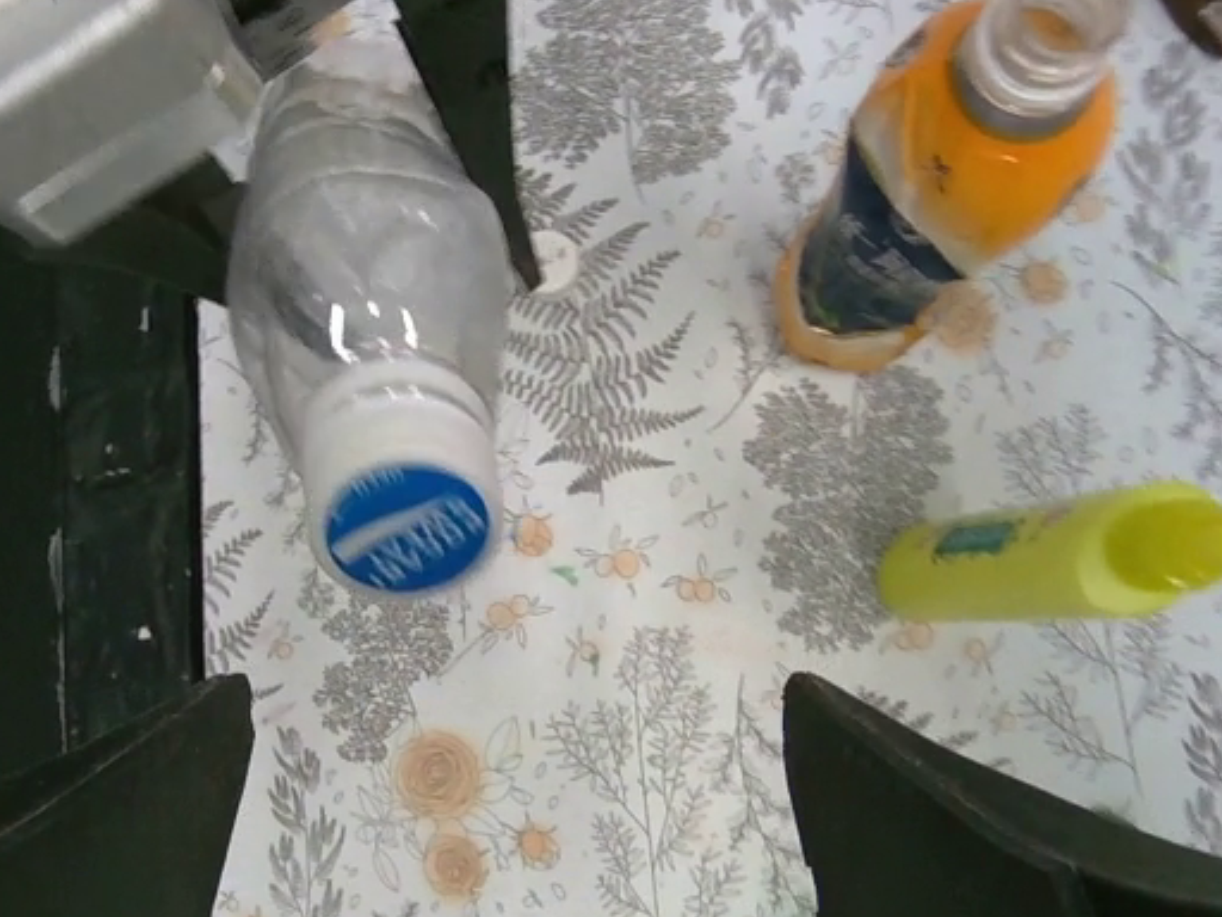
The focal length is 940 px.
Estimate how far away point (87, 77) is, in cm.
11.1
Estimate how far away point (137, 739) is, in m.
0.111
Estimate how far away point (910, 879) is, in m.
0.099
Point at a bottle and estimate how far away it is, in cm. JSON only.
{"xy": [982, 125], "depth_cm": 22.9}
